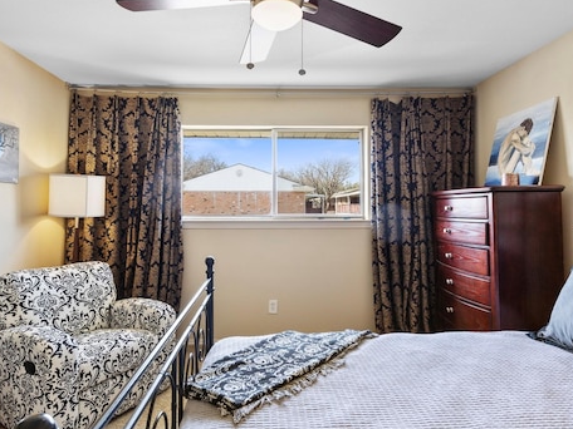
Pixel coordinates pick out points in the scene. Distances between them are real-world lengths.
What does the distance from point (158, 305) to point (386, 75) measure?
265 cm

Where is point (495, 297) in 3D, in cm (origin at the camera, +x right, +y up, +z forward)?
(137, -55, 257)

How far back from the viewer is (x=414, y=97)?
11.9ft

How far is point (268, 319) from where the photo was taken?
352 centimetres

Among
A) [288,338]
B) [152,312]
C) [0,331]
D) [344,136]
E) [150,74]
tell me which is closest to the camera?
[288,338]

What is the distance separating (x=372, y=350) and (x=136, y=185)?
2.59 meters

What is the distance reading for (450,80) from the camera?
349cm

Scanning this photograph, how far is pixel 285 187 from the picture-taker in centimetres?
371

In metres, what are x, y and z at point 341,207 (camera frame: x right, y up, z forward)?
(0.52, 0.07, 3.74)

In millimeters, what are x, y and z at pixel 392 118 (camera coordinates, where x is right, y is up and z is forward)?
(985, 898, 3632)

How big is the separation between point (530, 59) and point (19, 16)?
3501 millimetres

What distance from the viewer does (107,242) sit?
3.34m

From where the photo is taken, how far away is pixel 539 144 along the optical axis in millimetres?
2813

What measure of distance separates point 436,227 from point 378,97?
4.30 feet

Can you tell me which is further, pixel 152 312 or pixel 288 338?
pixel 152 312

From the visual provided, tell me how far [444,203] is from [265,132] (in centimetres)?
173

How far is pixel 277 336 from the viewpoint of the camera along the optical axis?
1835mm

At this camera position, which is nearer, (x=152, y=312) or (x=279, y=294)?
(x=152, y=312)

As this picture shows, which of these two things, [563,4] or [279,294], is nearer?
[563,4]

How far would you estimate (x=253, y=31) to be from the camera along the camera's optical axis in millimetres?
1946

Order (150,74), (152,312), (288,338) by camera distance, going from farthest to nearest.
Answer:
(150,74) > (152,312) > (288,338)

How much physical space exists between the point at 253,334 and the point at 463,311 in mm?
1771

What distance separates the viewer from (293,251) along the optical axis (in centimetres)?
356
